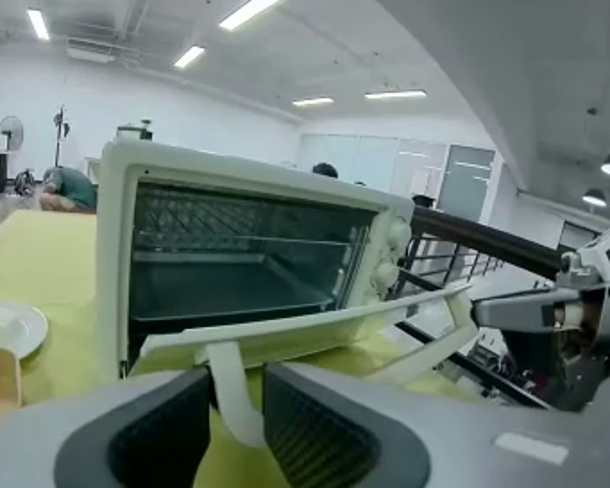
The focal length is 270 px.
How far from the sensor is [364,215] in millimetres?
409

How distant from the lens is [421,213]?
95.0 cm

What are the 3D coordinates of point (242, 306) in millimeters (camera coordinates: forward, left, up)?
(368, 86, -89)

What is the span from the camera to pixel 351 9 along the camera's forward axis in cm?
304.3

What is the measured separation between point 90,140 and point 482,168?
7.590 meters

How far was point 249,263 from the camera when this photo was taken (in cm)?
54.3

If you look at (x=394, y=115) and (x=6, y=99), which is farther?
(x=394, y=115)

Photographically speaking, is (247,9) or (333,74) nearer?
(247,9)

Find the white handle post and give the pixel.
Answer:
[226,392]

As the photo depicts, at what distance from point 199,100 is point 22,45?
391.6 cm

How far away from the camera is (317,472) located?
0.259 ft

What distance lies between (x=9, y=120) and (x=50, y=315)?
578.1 cm

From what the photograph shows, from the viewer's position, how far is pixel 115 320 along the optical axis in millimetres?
199

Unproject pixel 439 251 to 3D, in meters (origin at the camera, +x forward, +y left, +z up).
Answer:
(3.117, -1.562, -0.088)

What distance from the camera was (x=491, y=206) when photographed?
465.7 cm

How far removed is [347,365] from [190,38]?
226.89 inches

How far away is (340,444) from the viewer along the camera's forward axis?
0.071 metres

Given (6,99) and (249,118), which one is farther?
(249,118)
